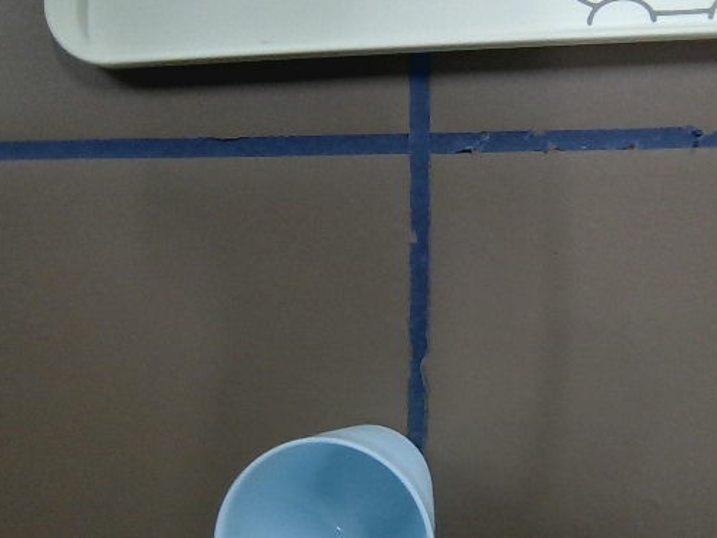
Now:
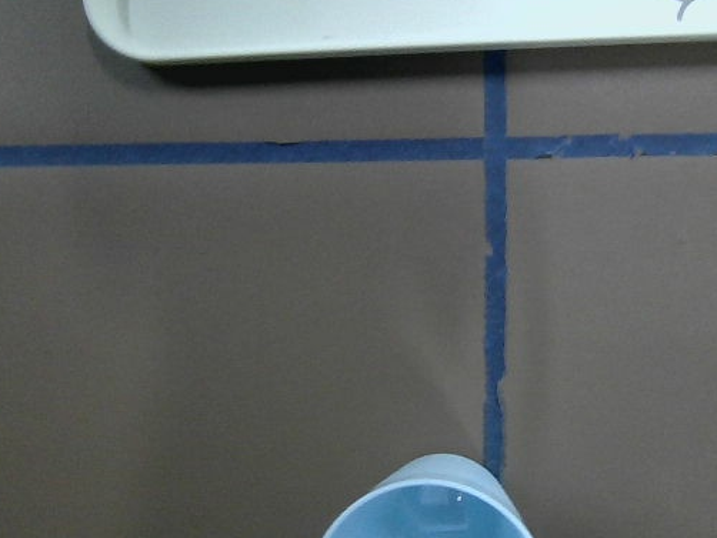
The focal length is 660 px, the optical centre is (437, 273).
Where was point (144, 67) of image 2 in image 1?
[100, 70]
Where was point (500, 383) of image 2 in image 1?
[423, 360]
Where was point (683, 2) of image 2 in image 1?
[593, 7]
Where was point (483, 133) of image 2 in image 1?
[408, 129]
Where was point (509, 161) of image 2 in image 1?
[432, 156]
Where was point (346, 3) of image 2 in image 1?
[284, 10]
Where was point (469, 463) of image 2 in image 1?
[390, 433]
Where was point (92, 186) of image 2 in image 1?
[53, 179]
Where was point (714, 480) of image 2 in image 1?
[620, 452]
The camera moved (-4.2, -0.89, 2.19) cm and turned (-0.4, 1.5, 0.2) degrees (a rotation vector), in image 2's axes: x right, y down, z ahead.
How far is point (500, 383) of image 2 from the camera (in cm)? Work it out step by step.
Same point in image 1: (423, 360)
Lens distortion: small
With the camera's turn undone = (423, 360) rotated by (0.4, -1.5, -0.2) degrees = (406, 355)
Parallax in x = 406 - 500 = -94 px
Pixels from centre = 406 - 437 = -31 px
Depth = (focal length * move right - pixels from centre * move ahead) / parallax = (660 * (-4.2) - (-31) * 2.19) / (-94) = (-2772 - (-67.89)) / (-94) = -2704.11 / (-94) = 28.8 cm
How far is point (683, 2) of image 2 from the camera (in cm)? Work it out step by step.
Same point in image 1: (593, 7)
Lens distortion: small
With the camera's turn undone = (593, 7) rotated by (0.4, -1.5, -0.2) degrees = (574, 3)
Parallax in x = 574 - 683 = -109 px
Pixels from centre = 574 - 437 = 137 px
Depth = (focal length * move right - pixels from centre * move ahead) / parallax = (660 * (-4.2) - 137 * 2.19) / (-109) = (-2772 - 300.03) / (-109) = -3072.03 / (-109) = 28.2 cm
